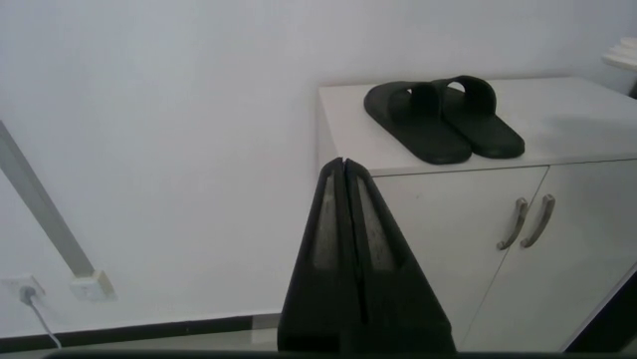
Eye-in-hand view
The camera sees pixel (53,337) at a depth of 0.755 m.
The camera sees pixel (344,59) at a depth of 0.496 m.
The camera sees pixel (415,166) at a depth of 0.311 m.
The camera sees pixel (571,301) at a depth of 0.505 m.
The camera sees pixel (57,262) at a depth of 0.646 m.
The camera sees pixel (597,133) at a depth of 0.383 m.
